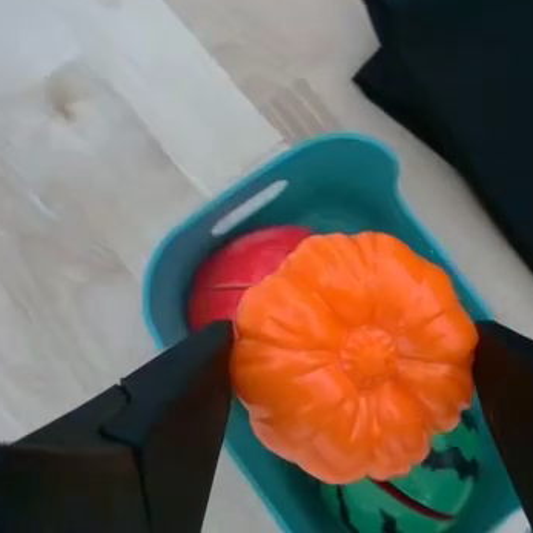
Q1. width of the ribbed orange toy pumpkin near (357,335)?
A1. 5.0 centimeters

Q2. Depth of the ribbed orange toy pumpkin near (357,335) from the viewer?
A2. 9.7 centimeters

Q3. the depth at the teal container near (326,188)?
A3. 20.2 centimeters

